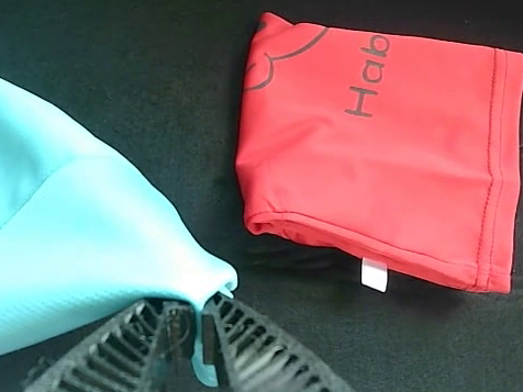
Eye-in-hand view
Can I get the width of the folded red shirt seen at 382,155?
15.5 centimeters

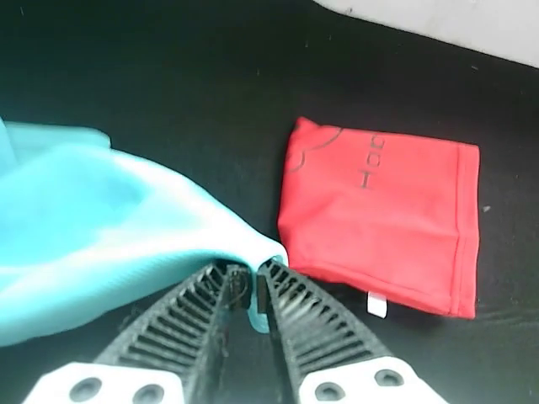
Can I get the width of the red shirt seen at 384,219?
15.5 centimeters

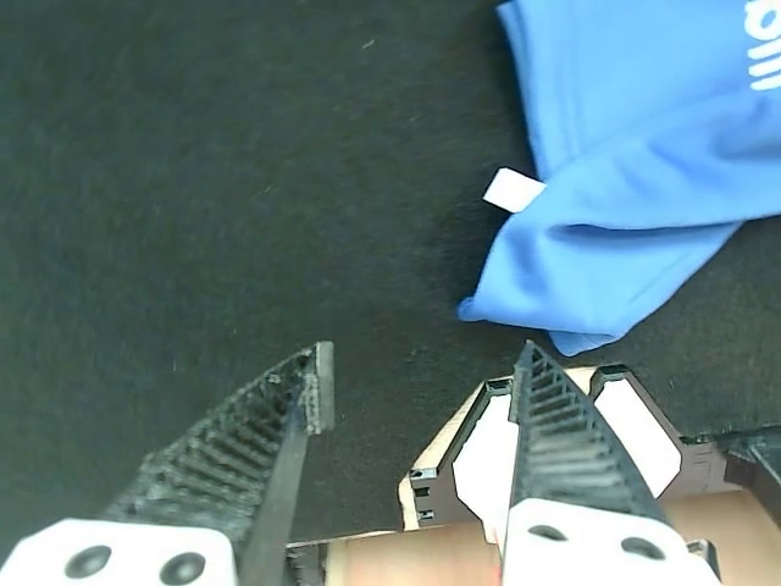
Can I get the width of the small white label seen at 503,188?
1.9 centimeters

